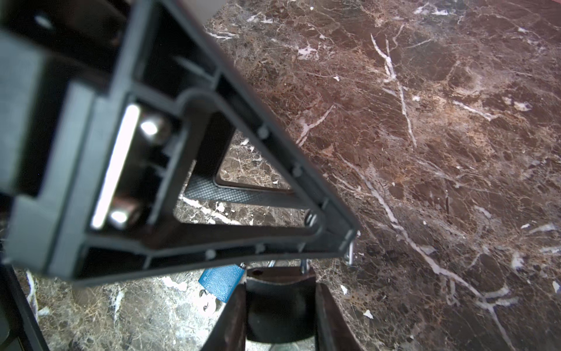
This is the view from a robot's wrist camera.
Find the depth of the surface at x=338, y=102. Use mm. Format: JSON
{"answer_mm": 256}
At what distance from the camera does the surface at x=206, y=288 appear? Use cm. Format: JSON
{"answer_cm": 19.8}
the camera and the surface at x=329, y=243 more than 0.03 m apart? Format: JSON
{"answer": true}
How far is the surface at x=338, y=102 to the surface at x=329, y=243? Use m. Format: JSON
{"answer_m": 0.231}
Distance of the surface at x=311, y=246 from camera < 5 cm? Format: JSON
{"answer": false}
